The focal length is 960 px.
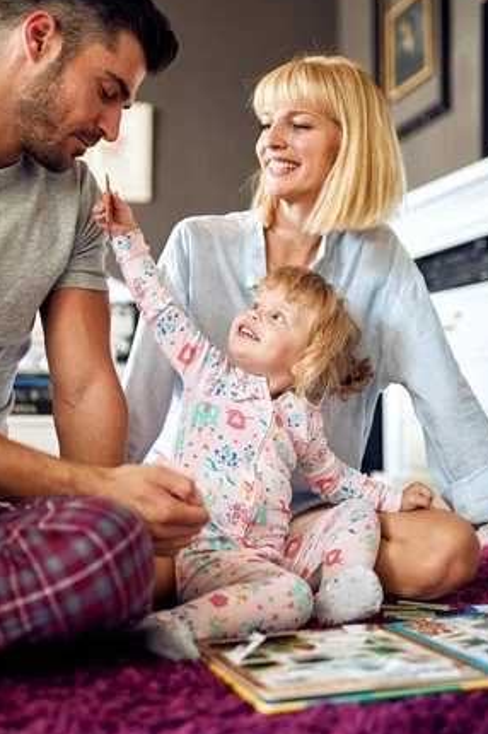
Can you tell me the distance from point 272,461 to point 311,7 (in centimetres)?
346

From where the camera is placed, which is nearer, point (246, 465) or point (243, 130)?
point (246, 465)

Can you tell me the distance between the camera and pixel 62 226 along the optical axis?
53.2 inches

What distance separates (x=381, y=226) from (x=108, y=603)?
978 millimetres

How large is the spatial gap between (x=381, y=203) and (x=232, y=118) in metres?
2.69

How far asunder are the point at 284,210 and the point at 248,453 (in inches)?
20.8

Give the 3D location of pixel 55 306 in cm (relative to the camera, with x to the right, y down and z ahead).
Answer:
(-27, -9, 138)

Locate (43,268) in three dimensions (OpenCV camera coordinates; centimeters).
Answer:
(-28, -14, 132)

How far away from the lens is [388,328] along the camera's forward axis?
1.64 metres

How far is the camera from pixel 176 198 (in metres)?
4.15

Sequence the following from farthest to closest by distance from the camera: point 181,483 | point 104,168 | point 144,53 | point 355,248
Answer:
point 104,168
point 355,248
point 144,53
point 181,483

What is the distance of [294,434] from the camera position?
57.4 inches

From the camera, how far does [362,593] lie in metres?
1.24

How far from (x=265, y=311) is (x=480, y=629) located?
1.91ft

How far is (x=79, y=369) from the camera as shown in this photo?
1357 millimetres

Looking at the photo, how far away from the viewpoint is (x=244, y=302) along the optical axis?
1.66 metres

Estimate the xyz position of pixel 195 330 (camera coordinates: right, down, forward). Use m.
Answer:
(-0.08, -0.06, 1.52)

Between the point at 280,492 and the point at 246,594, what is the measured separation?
0.83 ft

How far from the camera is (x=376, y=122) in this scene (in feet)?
5.61

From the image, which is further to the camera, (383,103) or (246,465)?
(383,103)

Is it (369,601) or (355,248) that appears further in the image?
(355,248)

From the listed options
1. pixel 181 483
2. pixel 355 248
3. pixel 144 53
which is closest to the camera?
pixel 181 483

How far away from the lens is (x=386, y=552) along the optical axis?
1.44 meters
